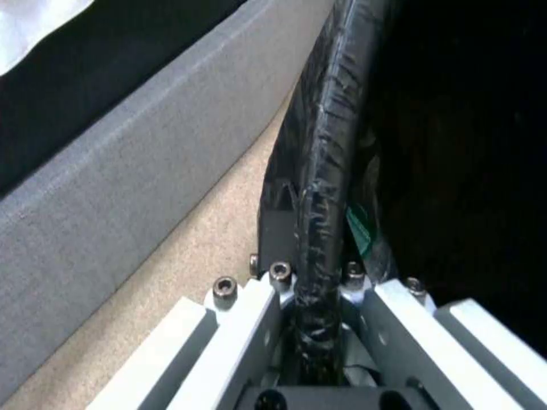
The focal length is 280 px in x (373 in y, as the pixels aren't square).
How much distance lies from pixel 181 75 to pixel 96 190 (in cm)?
16.8

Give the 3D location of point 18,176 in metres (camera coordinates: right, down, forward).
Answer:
(-0.281, -0.023, 0.303)

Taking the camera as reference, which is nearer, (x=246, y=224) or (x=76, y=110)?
(x=76, y=110)

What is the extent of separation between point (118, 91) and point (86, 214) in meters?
0.128

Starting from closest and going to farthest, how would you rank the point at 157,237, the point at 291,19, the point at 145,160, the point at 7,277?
the point at 7,277 → the point at 145,160 → the point at 157,237 → the point at 291,19

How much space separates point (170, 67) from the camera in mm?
412

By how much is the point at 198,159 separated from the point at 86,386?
28.9cm

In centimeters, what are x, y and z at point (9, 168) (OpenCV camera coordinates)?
(-28.2, -2.9, 29.4)

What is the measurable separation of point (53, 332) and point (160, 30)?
34.8 centimetres

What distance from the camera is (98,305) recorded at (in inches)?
16.31

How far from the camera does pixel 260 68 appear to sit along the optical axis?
21.40 inches

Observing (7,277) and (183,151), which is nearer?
(7,277)

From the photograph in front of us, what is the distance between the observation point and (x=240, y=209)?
1.619ft

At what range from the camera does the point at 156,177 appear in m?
0.419

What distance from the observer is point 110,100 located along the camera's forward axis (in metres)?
0.359

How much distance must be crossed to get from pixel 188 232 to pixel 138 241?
0.261 ft

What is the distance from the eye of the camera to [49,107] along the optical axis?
12.04 inches

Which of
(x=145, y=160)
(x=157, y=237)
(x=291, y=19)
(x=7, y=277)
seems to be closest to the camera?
(x=7, y=277)

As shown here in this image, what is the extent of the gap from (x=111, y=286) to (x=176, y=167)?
0.168m

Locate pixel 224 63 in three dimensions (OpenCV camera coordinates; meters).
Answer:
(-0.082, -0.177, 0.464)

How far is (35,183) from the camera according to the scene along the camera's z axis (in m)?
0.311

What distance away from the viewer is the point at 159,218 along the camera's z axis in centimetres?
44.5
